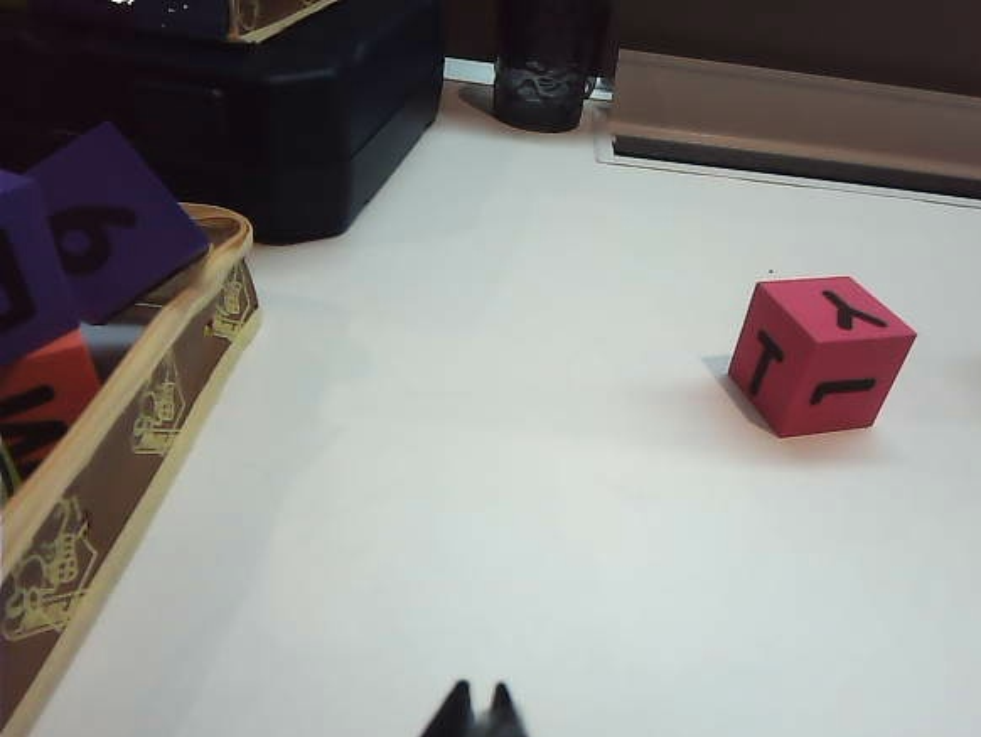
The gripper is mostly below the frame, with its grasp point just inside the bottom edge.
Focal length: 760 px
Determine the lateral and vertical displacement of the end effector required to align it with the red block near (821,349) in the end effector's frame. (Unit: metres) right 0.116m and down 0.051m
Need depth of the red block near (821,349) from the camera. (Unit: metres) 0.311m
